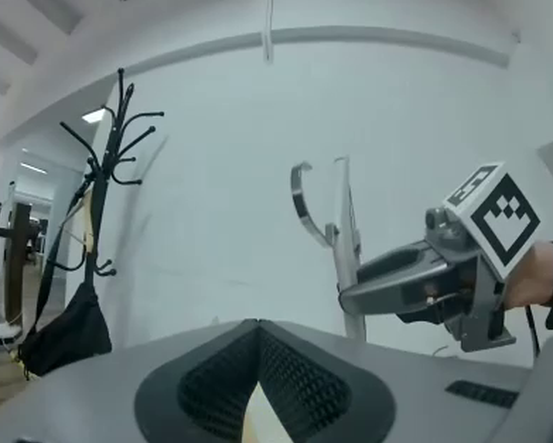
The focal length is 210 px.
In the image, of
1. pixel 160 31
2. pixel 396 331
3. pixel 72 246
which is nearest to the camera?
pixel 396 331

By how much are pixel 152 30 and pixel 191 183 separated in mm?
1252

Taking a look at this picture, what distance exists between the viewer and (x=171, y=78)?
2.965ft

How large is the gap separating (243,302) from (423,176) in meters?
0.737

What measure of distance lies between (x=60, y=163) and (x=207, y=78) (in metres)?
4.140

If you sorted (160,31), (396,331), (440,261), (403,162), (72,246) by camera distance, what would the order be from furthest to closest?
(160,31) → (72,246) → (403,162) → (396,331) → (440,261)

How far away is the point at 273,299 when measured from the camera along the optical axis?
0.667m

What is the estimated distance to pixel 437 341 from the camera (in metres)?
0.561

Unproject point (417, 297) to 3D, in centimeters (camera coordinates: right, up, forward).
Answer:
(12.2, -6.6, 16.4)

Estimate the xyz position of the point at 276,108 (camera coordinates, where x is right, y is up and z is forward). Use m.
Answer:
(0.006, 0.442, 0.775)

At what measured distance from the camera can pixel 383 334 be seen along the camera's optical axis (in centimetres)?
59.6

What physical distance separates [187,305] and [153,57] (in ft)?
4.297

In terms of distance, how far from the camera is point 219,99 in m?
0.824

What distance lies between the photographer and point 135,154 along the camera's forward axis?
33.61 inches

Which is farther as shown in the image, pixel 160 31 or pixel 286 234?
pixel 160 31

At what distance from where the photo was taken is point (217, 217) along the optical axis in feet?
2.424

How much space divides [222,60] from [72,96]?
4.451 ft

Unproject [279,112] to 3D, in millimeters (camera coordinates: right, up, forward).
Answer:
(16, 420, 770)

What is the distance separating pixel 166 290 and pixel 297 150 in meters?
0.708

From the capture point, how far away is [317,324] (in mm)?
634

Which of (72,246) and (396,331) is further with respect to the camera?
(72,246)

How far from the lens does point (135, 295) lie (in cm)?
74.1

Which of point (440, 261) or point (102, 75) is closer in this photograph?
point (440, 261)
